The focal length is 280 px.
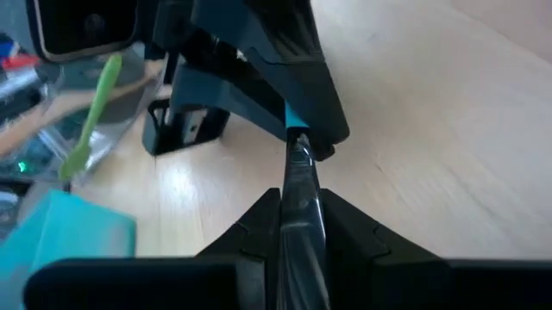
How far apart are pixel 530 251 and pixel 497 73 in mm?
61

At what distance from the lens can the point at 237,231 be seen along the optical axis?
0.07m

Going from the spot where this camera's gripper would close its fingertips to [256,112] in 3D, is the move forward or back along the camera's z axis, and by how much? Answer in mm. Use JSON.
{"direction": "forward", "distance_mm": 31}

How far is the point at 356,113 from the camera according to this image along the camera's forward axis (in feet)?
0.44

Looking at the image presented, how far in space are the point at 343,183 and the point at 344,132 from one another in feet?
0.08

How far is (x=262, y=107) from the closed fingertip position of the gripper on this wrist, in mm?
52

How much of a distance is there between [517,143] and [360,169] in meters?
0.05

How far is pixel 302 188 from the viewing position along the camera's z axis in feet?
0.31

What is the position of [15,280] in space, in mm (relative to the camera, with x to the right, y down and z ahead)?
(-231, 113, 248)

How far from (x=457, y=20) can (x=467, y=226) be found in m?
0.08

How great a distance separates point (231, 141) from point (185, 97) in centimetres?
4.6

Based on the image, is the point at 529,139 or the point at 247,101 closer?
the point at 529,139

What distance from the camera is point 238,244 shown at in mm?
63

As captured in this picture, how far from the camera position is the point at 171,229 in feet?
0.68

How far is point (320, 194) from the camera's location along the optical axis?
9.5 cm

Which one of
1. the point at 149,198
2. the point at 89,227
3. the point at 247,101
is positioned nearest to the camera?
the point at 247,101

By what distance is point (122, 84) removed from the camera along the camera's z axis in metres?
0.32

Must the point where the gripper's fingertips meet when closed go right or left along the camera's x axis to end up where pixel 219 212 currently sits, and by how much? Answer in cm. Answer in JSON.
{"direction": "left", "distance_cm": 4.5}

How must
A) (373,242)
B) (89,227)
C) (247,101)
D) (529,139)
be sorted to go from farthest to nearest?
(89,227), (247,101), (529,139), (373,242)

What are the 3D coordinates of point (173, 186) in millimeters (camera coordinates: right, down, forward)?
(-81, 26, 226)

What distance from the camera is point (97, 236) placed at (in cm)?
20.4

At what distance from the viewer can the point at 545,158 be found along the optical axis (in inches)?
3.32

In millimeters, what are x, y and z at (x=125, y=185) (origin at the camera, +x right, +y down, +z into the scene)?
(-156, 33, 292)

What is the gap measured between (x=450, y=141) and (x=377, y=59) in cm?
5.5

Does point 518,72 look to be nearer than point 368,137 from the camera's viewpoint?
Yes

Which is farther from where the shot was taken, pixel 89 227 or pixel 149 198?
pixel 149 198

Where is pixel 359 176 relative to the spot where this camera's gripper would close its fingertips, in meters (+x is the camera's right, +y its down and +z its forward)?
(0.027, -0.009, 0.014)
